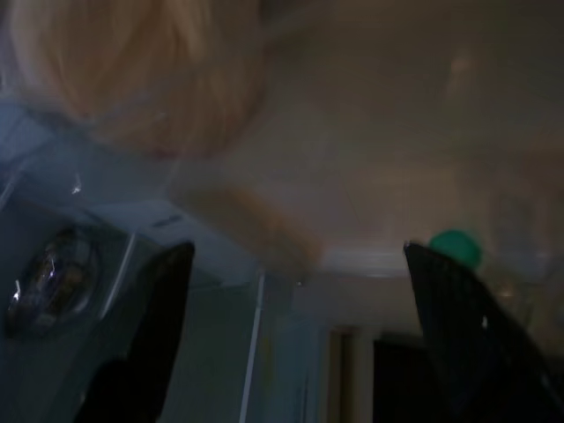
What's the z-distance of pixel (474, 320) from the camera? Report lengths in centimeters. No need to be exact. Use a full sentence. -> The camera is separated from pixel (474, 320) by 8 centimeters.
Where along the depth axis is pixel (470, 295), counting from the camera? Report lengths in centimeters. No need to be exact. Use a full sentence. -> From the lens, pixel (470, 295) is about 8 centimeters away.
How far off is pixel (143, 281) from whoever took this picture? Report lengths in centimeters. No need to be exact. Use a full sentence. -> Relative to the camera, pixel (143, 281) sits at a depth of 8 centimeters.
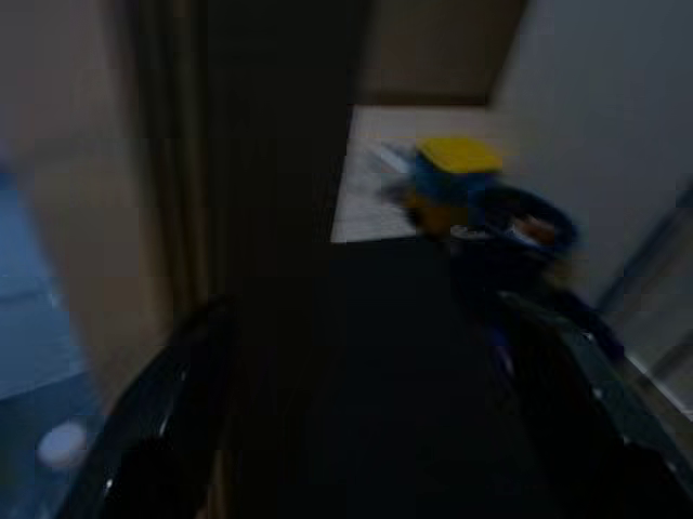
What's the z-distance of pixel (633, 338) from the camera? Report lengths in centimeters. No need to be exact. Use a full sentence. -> The camera is separated from pixel (633, 338) by 99 centimeters.
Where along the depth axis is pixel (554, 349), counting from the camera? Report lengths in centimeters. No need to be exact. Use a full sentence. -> From the lens, pixel (554, 349) is about 8 centimeters away.
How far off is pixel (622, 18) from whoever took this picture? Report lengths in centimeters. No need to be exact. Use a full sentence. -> Relative to the camera, pixel (622, 18) sits at a depth of 90 centimeters.
